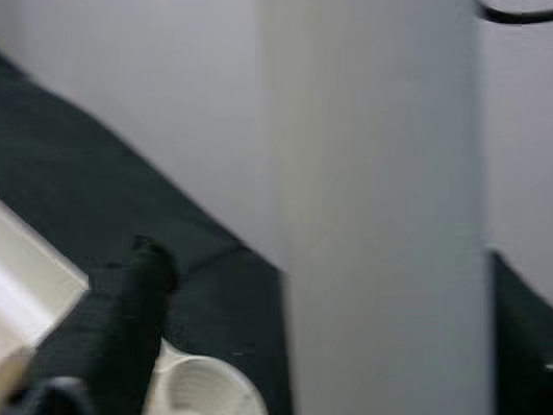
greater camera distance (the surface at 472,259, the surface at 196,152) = surface at 196,152
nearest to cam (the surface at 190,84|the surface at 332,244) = surface at 332,244
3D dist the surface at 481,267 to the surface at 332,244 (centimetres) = 2.6
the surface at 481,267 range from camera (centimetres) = 7.1
